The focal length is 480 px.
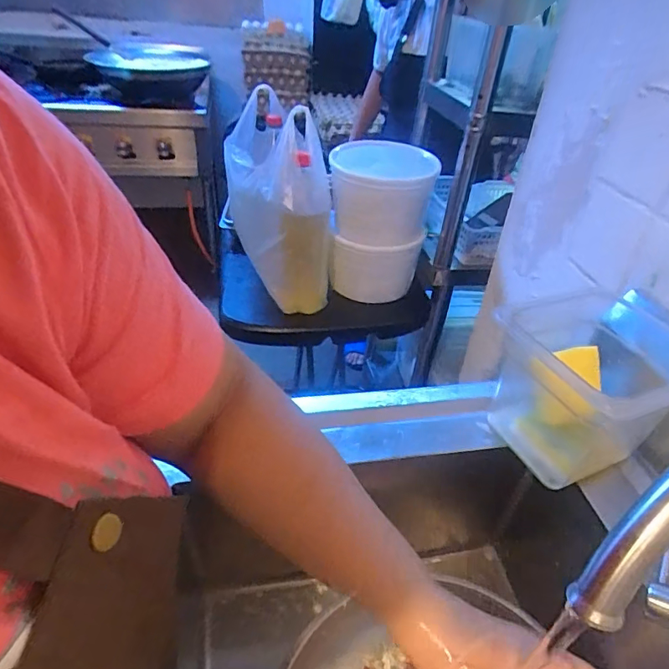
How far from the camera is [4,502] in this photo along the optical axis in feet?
0.565

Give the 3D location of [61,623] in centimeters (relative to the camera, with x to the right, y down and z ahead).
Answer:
(-10.8, 11.5, 19.4)

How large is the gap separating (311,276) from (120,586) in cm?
70.2

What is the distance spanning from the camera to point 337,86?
206.6 centimetres

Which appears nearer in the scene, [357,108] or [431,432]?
[431,432]

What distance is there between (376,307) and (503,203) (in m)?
0.344

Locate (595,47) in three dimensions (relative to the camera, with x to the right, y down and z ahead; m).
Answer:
(0.415, -0.454, 0.755)

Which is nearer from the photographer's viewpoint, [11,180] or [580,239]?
[11,180]

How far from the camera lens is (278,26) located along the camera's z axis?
2284 millimetres

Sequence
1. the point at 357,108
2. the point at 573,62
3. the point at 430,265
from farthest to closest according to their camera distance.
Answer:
the point at 357,108 > the point at 430,265 > the point at 573,62

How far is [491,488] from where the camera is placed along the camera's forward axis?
0.594 meters

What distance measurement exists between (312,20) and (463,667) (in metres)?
2.449

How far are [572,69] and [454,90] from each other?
0.208 meters

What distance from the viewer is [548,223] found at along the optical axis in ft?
2.429

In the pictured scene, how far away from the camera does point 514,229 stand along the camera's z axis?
834 millimetres

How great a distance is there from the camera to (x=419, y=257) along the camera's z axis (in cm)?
98.7

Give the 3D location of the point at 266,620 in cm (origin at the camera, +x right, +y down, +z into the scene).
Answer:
(-7.7, 32.8, 54.5)

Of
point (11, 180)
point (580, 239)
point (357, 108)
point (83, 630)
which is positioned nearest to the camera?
point (11, 180)

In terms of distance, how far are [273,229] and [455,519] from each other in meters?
0.556

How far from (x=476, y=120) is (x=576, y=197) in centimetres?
31.9

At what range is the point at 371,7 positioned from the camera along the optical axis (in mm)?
1588

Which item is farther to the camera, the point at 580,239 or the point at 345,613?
the point at 580,239

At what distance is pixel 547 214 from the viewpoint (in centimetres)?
73.7
